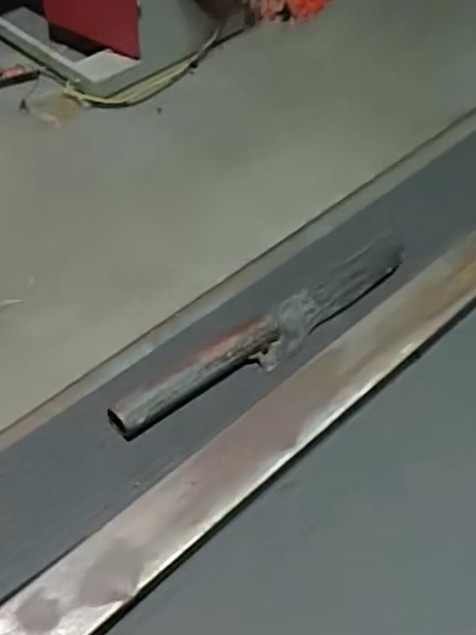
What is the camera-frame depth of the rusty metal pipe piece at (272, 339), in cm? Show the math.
Edge pixels: (116, 431), (401, 258)
Actual span across the line of sight ≈ 20.9 cm
Span in the image = sqrt((401 - 116)^2 + (431 - 258)^2) = 333 px
Focal length ≈ 680 px
Distance from the camera = focal length * actual span / span in the image = 680 * 20.9 / 333 = 42.7 cm
